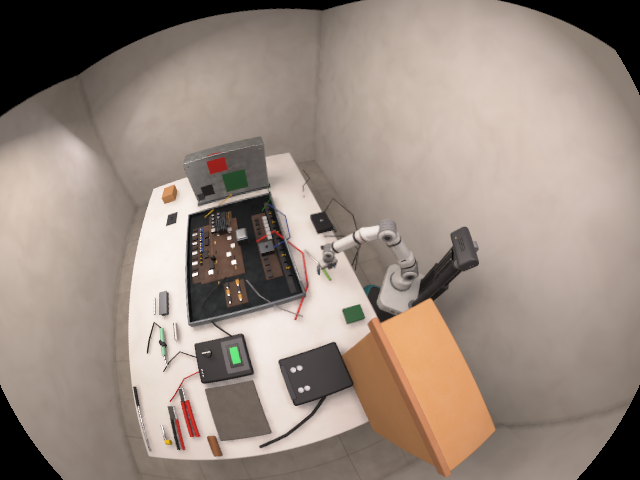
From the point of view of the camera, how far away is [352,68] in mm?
1713

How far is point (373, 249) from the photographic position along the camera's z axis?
249.2 cm

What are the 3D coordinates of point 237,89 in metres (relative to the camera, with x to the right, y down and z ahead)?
(-1.127, -2.057, 2.230)

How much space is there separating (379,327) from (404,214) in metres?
1.481

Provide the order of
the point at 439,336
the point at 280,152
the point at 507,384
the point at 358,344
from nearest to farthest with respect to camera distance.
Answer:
the point at 439,336 → the point at 358,344 → the point at 507,384 → the point at 280,152

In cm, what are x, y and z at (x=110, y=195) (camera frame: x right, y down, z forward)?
(-314.2, -66.7, 201.0)

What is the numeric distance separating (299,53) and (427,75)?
81.69 inches

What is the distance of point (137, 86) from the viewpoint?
1489 millimetres

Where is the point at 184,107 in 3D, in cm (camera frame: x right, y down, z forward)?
(-186.0, -181.8, 208.5)

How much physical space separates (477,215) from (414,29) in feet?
4.549

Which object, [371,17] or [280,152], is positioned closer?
[371,17]

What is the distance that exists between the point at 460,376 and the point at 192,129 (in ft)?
11.741

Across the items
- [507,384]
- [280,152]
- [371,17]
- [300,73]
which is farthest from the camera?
[280,152]

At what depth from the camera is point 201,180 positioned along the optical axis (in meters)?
1.635

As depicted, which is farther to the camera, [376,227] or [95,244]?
[95,244]

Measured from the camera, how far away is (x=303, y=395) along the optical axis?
88.5 centimetres

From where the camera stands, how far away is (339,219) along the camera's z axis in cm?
276.6

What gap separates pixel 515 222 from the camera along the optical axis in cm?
79.8

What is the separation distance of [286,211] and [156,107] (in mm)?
2491

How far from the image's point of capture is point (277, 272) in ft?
4.602

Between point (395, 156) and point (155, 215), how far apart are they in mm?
2402

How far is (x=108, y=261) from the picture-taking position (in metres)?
1.810

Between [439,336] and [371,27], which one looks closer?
[439,336]
